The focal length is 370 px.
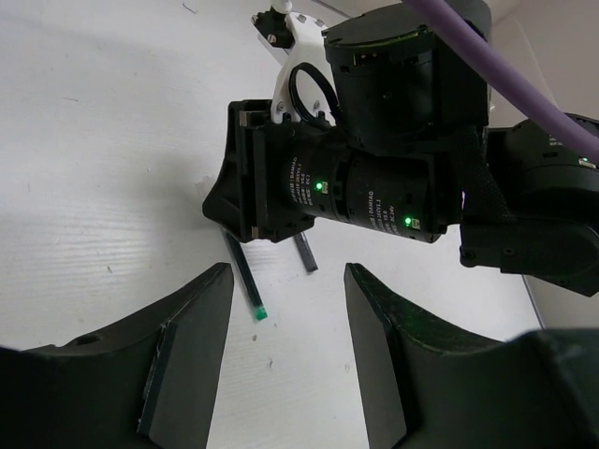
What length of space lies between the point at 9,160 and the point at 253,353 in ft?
0.77

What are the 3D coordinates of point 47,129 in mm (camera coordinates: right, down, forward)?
(-196, -77, 279)

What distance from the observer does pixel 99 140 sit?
300 mm

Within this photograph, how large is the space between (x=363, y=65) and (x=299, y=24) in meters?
0.09

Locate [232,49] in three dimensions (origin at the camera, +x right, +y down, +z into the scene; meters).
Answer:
(-0.082, -0.214, 0.430)

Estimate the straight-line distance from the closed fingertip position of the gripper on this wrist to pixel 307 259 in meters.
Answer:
0.23

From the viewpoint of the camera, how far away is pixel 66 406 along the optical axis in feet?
0.17

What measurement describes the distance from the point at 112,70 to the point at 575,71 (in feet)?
2.49

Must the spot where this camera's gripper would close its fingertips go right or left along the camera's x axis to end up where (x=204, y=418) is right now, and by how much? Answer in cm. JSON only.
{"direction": "left", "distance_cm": 2.3}

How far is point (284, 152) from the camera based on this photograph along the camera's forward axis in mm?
238

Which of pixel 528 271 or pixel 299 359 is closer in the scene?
pixel 528 271

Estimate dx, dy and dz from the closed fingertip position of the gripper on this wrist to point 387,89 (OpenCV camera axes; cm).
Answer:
(4.2, -7.6, 0.6)

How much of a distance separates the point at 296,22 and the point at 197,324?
0.19 m

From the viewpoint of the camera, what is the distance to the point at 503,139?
0.616ft

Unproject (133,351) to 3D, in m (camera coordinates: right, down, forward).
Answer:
(-0.030, 0.021, 0.064)

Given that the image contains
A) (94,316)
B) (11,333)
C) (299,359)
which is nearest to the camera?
(11,333)

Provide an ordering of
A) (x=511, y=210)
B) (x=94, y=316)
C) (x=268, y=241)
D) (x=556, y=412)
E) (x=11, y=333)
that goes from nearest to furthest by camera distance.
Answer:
(x=556, y=412)
(x=511, y=210)
(x=11, y=333)
(x=94, y=316)
(x=268, y=241)

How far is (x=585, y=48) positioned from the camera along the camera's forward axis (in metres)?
0.65

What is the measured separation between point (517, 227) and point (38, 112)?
0.33 metres

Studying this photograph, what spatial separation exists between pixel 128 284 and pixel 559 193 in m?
0.27

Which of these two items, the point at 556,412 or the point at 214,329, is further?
the point at 214,329

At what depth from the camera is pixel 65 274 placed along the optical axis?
253 mm

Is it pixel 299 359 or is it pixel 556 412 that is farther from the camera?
pixel 299 359

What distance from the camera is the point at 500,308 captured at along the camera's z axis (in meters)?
0.58

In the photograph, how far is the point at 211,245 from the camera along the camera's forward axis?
326 mm

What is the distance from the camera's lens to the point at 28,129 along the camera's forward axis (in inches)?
10.69

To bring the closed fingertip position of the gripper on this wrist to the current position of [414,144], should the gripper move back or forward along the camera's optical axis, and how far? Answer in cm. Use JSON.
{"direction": "forward", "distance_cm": 2.1}
